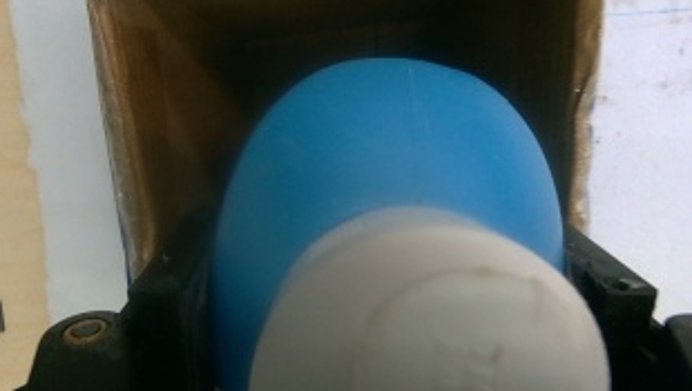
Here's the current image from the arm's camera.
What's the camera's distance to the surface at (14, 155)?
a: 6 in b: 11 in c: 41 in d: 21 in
b
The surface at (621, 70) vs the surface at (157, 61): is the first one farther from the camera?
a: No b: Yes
b
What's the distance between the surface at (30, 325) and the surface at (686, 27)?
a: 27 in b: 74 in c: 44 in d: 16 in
d
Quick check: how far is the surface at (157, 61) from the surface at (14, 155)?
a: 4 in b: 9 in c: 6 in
b
